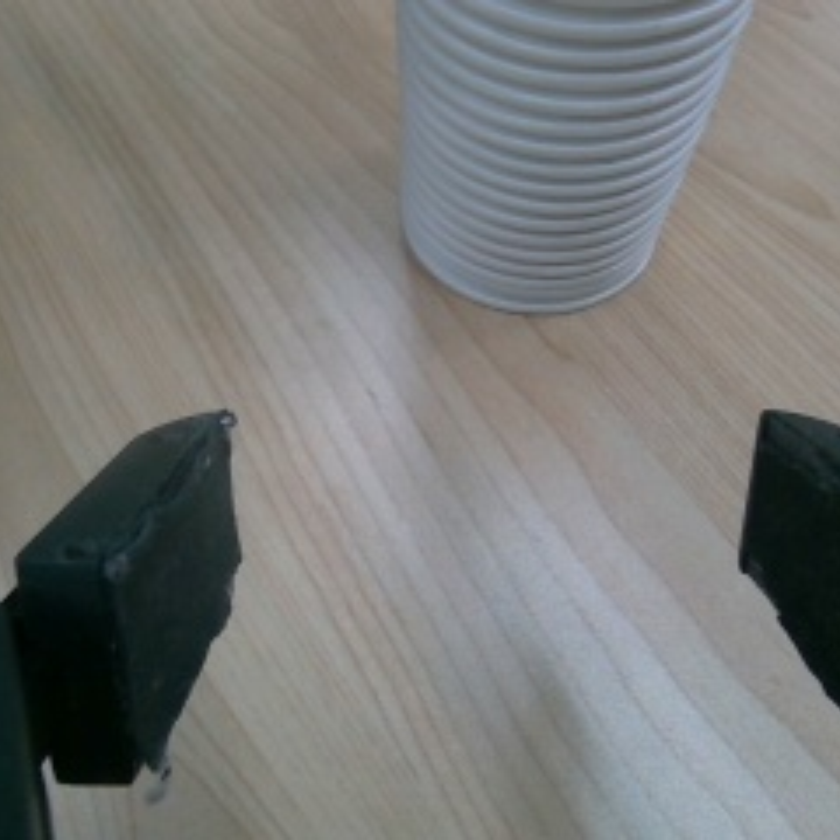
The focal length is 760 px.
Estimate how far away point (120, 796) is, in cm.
14.8
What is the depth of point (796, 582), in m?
0.089
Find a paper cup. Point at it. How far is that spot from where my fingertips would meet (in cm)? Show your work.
Where the fingertips would meet: at (489, 463), depth ≈ 11.2 cm
Paper cup: at (558, 89), depth ≈ 14.1 cm
Ahead = object depth - fingertip depth = 14.1 - 11.2 = 2.9 cm
Right of the fingertips ≈ 1.5 cm
Down from the fingertips ≈ -6.8 cm
Total distance = sqrt(ahead^2 + right^2 + down^2) = sqrt(2.9^2 + 1.5^2 + (-6.8)^2) = 7.5 cm
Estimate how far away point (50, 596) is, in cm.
6.6
